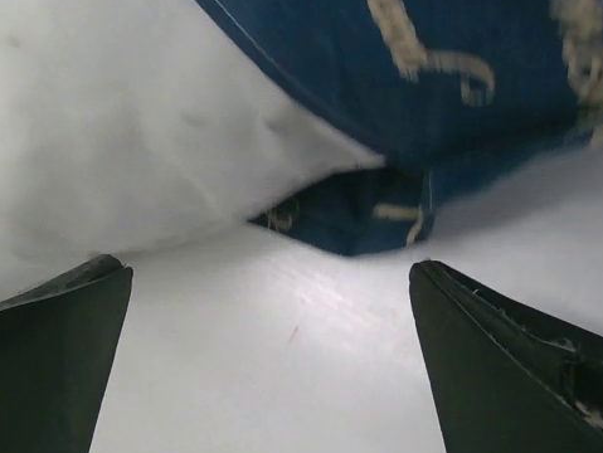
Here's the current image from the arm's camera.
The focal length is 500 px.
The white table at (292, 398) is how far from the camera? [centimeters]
30.3 centimeters

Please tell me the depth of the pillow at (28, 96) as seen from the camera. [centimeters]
18.7 centimeters

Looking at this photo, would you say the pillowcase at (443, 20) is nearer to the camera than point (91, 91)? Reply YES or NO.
YES

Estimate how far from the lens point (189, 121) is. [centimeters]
18.6 centimeters

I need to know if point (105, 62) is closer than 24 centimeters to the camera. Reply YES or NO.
YES

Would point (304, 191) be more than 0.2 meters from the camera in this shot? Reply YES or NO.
YES

